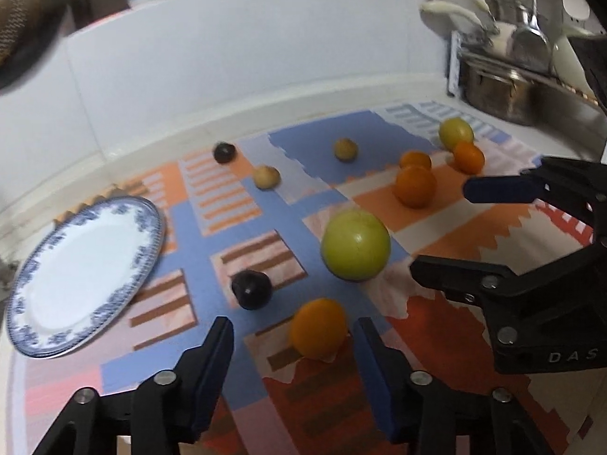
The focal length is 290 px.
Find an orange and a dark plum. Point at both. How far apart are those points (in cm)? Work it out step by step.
Orange: at (318, 327), depth ≈ 14.8 cm
Dark plum: at (250, 288), depth ≈ 18.0 cm
Offset in the image plane ≈ 4.4 cm
Depth offset = 18.0 - 14.8 = 3.2 cm
Straight-line distance = √(offset in the image plane² + depth offset²) = √(4.4² + 3.2²) = 5.4 cm
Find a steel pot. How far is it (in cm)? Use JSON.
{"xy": [497, 91], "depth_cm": 39.7}
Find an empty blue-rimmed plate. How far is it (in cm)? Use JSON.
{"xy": [84, 270], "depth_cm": 23.6}
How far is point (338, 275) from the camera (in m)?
0.190
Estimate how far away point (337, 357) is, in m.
0.160
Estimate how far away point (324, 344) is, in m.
0.147
